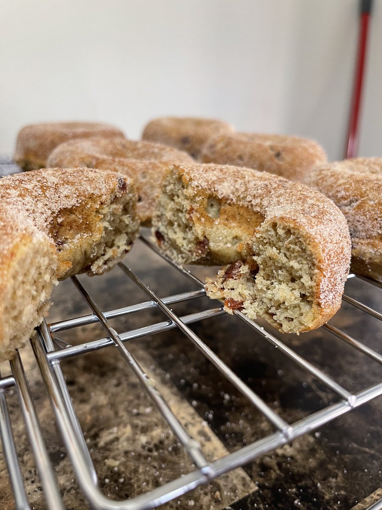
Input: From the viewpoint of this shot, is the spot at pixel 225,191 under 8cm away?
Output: no
